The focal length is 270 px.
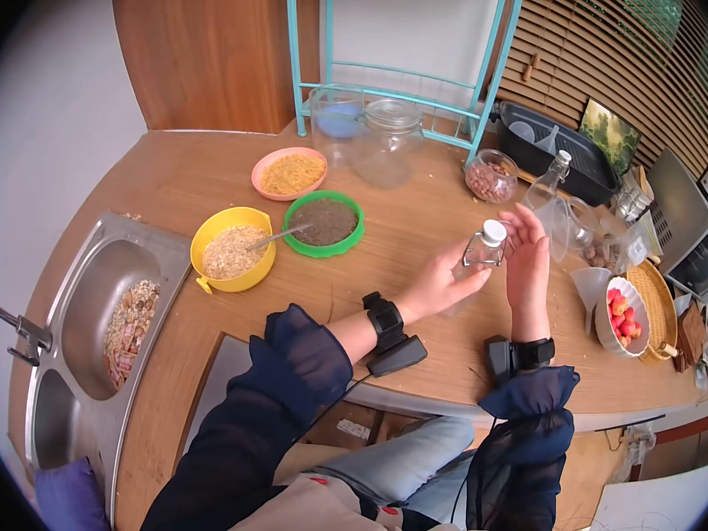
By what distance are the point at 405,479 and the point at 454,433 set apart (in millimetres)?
165

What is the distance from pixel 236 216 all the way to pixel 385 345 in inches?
12.01

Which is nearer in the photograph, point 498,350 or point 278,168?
point 498,350

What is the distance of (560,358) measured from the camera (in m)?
0.326

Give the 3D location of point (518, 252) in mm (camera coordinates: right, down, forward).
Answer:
(212, -17, 304)

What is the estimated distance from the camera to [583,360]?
0.317 m

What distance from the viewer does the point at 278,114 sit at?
0.546 m

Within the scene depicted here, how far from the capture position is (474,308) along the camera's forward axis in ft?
1.210

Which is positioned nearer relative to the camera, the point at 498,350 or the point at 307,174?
the point at 498,350

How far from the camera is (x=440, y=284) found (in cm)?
29.5

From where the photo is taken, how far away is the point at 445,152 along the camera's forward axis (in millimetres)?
560

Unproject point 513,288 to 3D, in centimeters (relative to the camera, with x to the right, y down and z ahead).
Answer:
(20.2, 3.0, 30.2)

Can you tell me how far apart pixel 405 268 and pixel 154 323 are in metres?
0.399

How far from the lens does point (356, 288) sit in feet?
1.256

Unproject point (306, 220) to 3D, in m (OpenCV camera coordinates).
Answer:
(-0.077, -0.072, 0.429)

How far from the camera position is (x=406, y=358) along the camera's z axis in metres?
0.305

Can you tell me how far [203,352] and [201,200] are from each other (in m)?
0.296

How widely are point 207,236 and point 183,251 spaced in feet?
0.227

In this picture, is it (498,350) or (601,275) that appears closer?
(498,350)

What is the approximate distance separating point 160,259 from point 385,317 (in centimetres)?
40.0

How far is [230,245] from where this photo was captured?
0.372m
